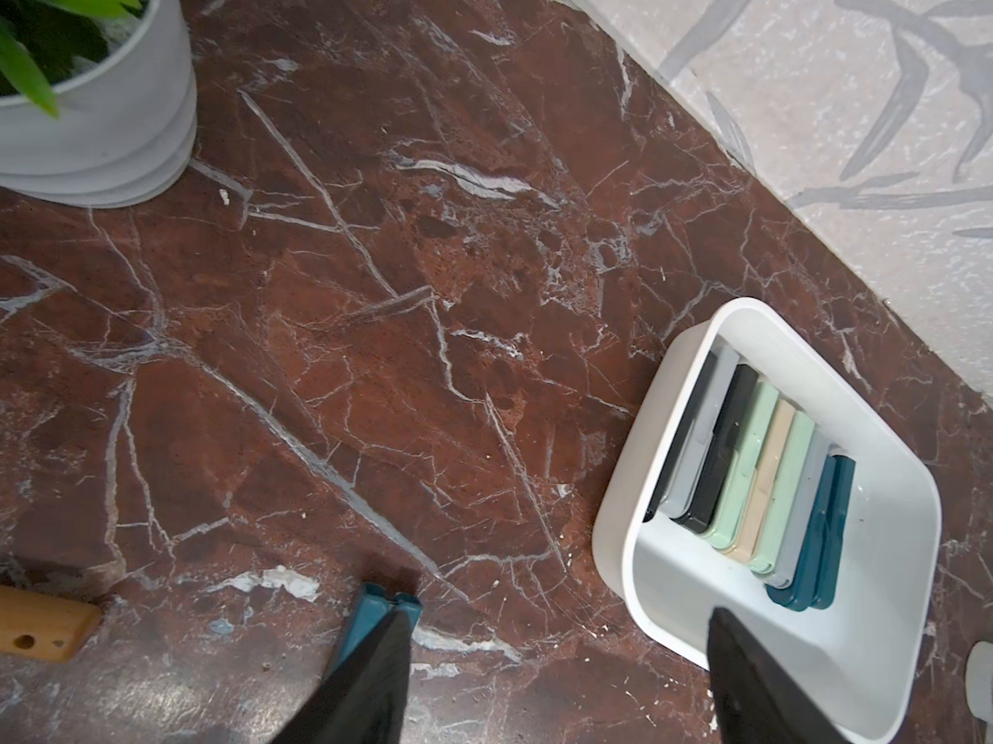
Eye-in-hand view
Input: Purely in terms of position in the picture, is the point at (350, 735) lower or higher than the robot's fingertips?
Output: In the picture, the point at (350, 735) appears lower than the robot's fingertips.
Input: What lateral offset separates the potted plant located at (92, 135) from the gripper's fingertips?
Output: Roughly 6.8 in left.
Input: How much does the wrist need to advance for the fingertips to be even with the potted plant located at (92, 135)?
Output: 4.8 in more.
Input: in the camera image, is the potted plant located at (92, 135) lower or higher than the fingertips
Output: In the camera image, the potted plant located at (92, 135) appears higher than the fingertips.
